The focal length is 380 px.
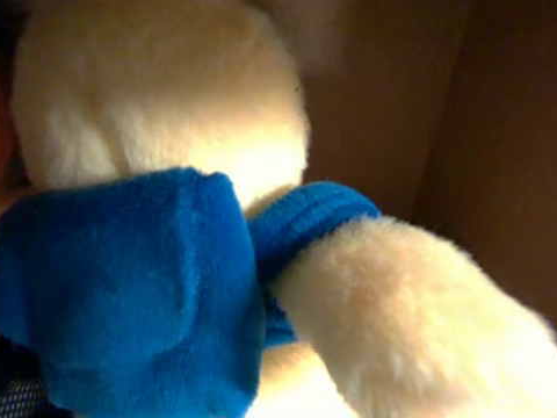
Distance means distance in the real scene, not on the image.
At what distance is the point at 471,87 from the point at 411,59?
0.81 inches

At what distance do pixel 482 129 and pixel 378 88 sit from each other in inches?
1.32

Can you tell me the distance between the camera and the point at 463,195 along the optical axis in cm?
12.4

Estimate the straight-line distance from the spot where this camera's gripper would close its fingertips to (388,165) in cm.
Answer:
7.7

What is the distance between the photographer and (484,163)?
116 millimetres

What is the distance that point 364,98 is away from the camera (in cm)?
12.0

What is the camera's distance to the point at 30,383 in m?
0.07

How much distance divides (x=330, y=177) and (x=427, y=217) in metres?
0.04

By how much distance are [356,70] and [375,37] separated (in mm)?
10

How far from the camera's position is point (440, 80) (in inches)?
4.84

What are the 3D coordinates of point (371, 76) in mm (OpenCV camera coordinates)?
(29, -41, 117)

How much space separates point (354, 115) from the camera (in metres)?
0.12

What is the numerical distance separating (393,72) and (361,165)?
3.1 centimetres

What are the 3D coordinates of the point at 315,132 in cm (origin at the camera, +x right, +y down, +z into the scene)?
(1.2, -2.4, 12.2)

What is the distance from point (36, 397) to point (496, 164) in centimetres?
12.9

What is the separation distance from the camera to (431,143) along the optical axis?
0.13 m

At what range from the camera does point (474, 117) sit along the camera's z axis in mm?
118

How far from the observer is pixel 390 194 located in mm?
142

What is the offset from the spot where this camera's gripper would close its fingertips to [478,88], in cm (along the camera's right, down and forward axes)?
(6.5, -7.1, 2.1)

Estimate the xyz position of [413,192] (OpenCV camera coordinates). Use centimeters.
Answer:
(5.1, -0.6, 14.4)
